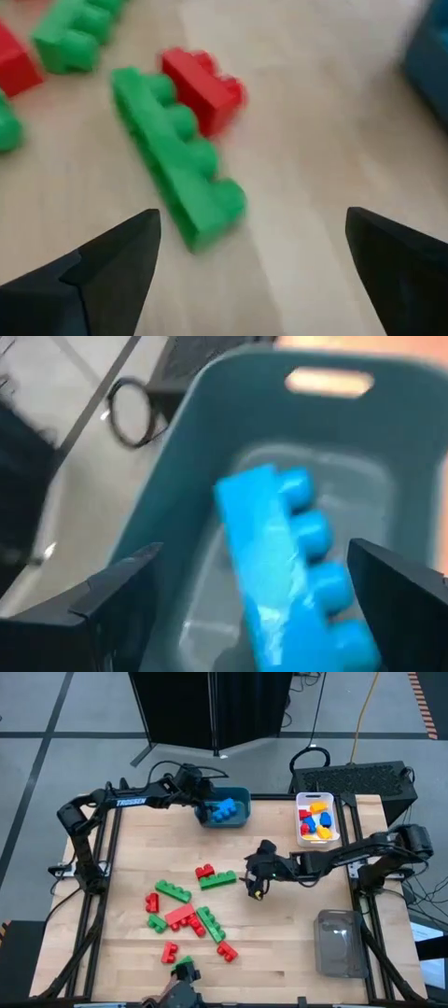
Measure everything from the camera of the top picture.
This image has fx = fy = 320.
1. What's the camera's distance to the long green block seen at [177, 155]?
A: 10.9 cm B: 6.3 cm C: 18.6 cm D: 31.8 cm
C
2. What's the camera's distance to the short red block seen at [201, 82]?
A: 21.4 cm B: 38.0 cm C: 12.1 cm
A
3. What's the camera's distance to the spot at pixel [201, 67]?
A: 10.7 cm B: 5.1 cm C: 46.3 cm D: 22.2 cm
D
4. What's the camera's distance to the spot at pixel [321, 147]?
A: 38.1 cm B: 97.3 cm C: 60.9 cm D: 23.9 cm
D
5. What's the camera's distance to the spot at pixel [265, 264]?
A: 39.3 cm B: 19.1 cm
B
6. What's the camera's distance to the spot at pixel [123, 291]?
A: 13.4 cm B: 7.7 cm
B
